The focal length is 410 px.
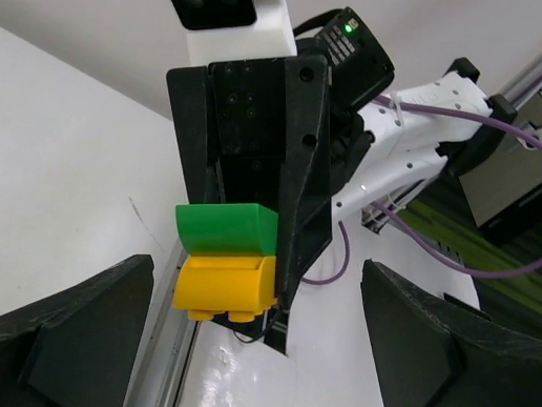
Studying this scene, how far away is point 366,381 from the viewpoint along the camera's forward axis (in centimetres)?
59.6

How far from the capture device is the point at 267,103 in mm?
222

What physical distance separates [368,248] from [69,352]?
30.14 inches

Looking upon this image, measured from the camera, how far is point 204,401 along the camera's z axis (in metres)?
0.447

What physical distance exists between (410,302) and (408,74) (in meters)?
0.661

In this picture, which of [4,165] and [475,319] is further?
[4,165]

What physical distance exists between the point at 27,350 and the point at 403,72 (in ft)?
2.321

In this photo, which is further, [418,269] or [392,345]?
[418,269]

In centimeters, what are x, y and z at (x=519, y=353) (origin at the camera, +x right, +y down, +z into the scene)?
(3.9, 2.4, 6.4)

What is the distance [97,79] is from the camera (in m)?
0.766

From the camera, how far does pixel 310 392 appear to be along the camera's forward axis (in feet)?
1.752

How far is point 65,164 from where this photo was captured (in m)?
0.564

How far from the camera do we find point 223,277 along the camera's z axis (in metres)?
0.149

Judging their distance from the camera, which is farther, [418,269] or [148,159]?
[418,269]

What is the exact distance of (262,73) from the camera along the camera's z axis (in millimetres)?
219

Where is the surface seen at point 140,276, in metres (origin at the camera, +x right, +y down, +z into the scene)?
(-0.044, 0.024, 0.136)

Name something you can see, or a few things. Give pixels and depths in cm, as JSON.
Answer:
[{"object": "green lego", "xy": [224, 229], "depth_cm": 14.9}]

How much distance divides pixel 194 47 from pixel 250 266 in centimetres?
14.0
